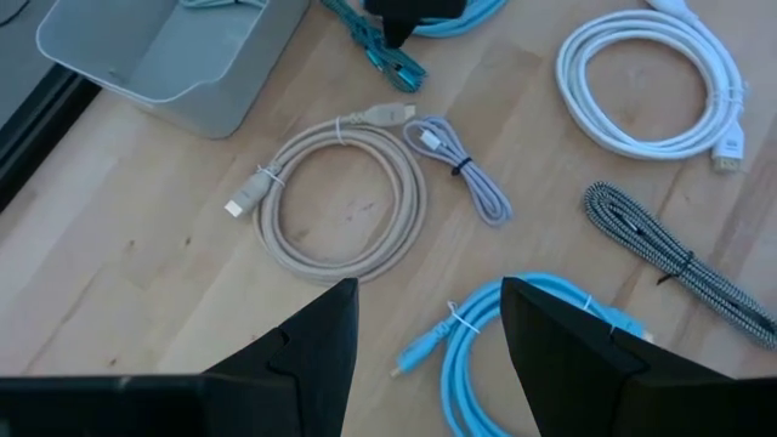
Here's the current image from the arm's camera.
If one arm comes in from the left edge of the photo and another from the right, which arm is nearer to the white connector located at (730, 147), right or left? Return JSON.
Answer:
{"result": "right"}
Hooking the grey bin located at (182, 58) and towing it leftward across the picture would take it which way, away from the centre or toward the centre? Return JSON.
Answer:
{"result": "away from the centre"}
